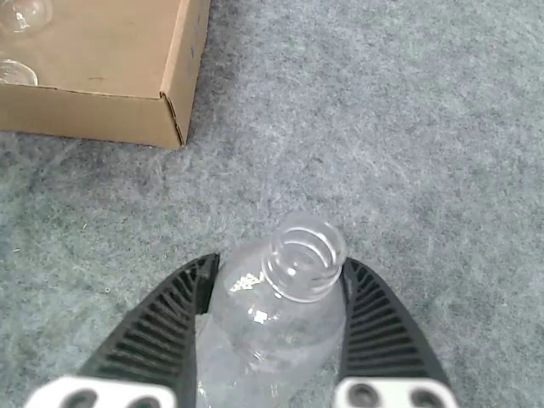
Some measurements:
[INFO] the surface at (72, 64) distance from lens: 9.0 inches
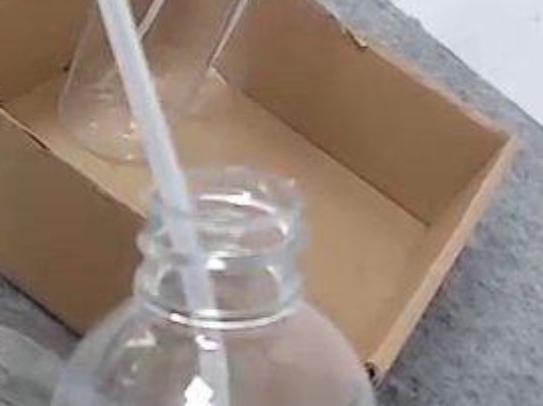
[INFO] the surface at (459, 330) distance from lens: 12.2 inches
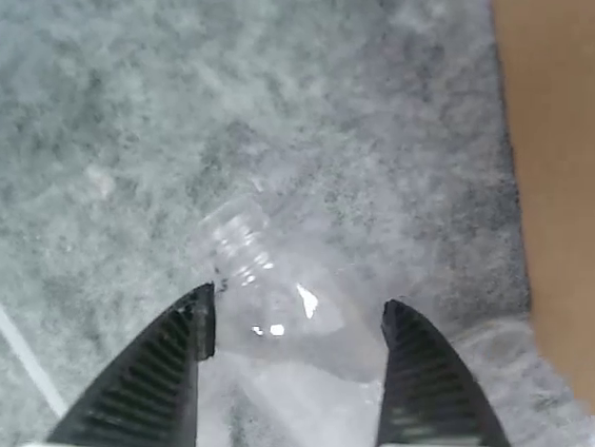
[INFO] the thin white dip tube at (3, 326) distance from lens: 5.6 inches
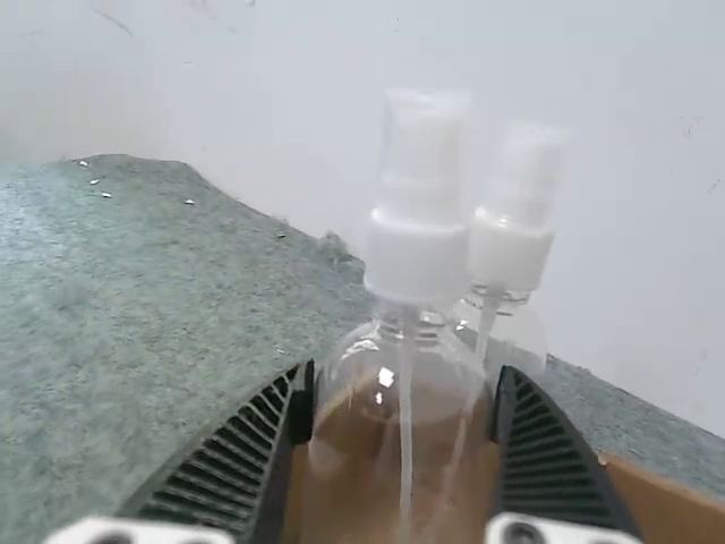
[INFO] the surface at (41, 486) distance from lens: 7.4 inches
